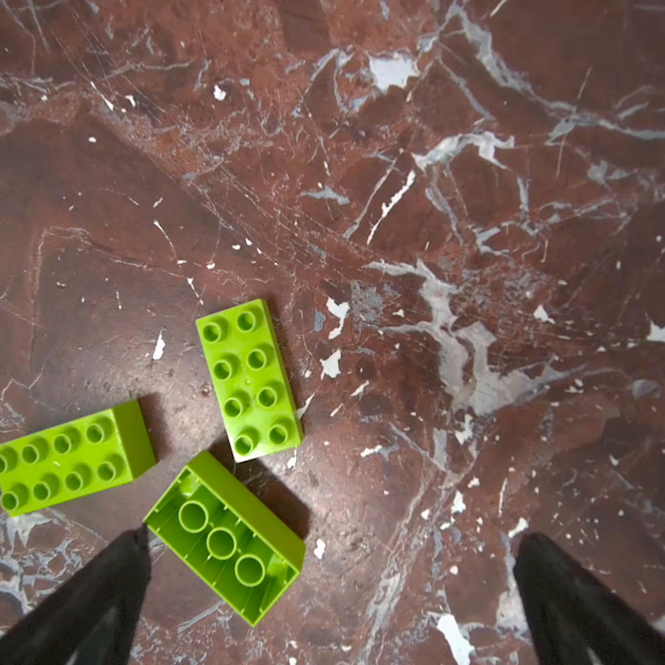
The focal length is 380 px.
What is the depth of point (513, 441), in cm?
16.7
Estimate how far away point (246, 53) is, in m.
0.170
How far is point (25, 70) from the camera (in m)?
0.180
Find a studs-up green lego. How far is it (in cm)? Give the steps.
Location: (92, 453)
Edges: (60, 425), (83, 495)
Apparent size = sqrt((83 - 60)^2 + (495 - 425)^2) = 74 px
Actual size ≈ 3.1 cm
Depth = focal length * actual size / apparent size = 380 * 3.1 / 74 = 15.9 cm
